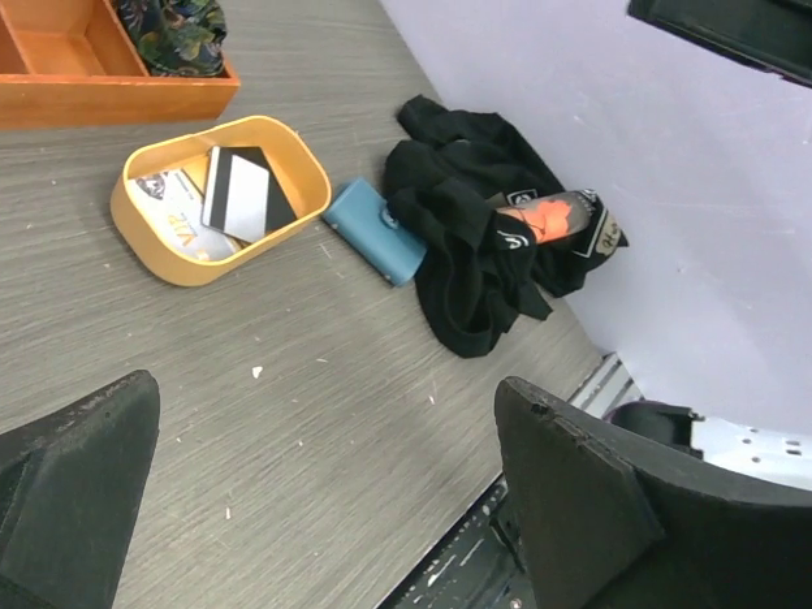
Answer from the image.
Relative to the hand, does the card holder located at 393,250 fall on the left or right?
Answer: right
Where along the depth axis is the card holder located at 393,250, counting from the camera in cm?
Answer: ~54.5 cm
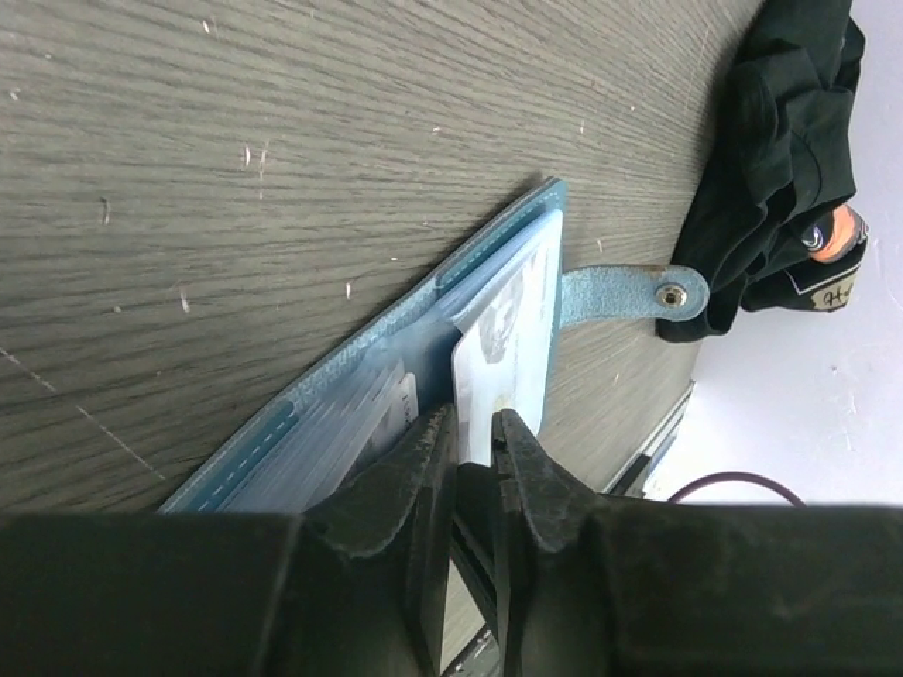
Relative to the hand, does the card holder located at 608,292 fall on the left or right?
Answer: right
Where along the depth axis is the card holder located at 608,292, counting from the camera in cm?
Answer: ~21.0 cm
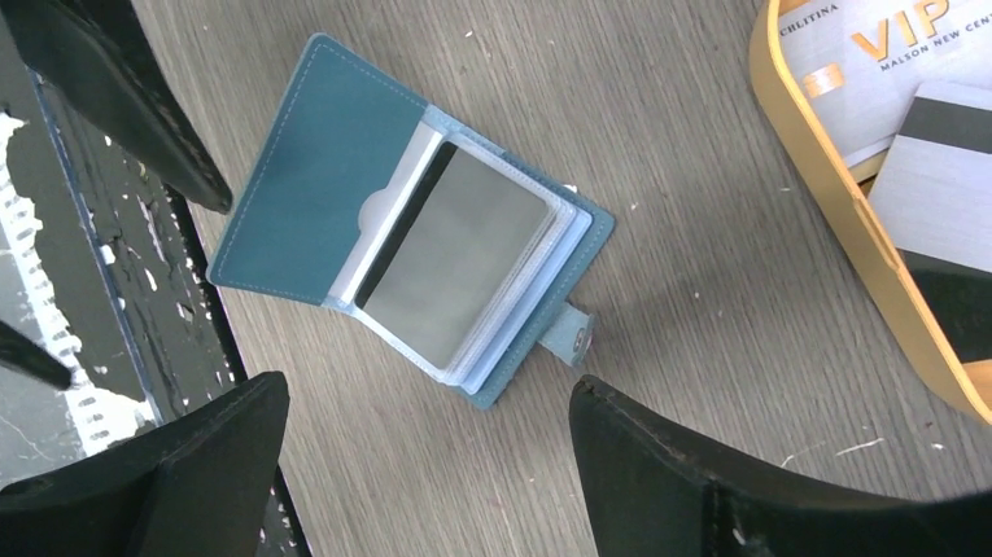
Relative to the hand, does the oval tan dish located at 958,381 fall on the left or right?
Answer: right
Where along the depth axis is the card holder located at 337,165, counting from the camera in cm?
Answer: ~22.8 cm
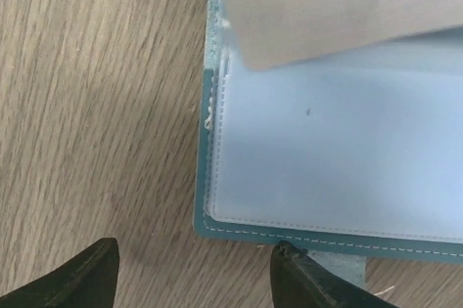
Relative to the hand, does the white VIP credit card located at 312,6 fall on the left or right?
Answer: right
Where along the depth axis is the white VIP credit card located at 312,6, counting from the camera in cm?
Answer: ~10.3 cm
